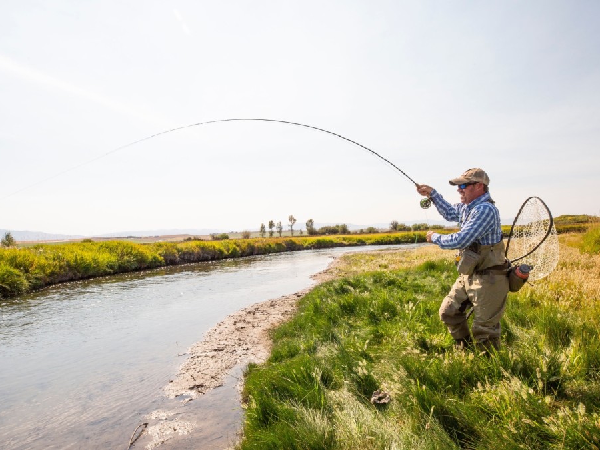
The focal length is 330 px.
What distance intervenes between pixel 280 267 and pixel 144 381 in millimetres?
21256

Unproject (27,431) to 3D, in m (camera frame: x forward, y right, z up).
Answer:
(5.22, -4.05, -3.10)

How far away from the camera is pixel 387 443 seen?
2874 millimetres

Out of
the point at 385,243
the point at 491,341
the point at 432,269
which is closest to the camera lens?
the point at 491,341

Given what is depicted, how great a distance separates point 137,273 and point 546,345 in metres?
26.4

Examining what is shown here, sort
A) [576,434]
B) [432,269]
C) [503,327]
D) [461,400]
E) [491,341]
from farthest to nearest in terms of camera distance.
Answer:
[432,269]
[503,327]
[491,341]
[461,400]
[576,434]

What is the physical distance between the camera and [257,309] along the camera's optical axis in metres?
12.2

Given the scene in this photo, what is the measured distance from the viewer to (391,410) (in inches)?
138

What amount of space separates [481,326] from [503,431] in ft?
5.99

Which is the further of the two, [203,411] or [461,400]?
[203,411]

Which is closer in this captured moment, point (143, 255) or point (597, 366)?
point (597, 366)

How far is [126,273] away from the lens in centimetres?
2550

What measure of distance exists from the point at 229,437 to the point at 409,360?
2.63 meters

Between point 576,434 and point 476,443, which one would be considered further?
point 476,443

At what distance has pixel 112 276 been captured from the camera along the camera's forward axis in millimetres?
23505

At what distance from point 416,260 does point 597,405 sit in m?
17.1

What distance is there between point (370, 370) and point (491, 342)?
1578mm

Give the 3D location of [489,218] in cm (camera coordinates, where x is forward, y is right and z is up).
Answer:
(396, 235, 8)

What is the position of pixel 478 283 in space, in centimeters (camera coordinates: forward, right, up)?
(407, 227, -75)

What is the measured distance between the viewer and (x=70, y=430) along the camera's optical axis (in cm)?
516

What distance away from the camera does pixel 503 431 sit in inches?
96.9

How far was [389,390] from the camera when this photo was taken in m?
3.80

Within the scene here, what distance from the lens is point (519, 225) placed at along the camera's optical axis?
5.16 metres
